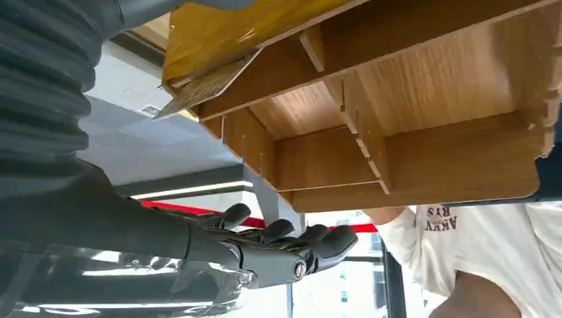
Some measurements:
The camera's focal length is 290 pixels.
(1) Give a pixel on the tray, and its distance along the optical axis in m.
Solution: (424, 152), 0.23 metres
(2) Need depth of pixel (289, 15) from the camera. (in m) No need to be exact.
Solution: around 0.14 metres
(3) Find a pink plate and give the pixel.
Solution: not in the image
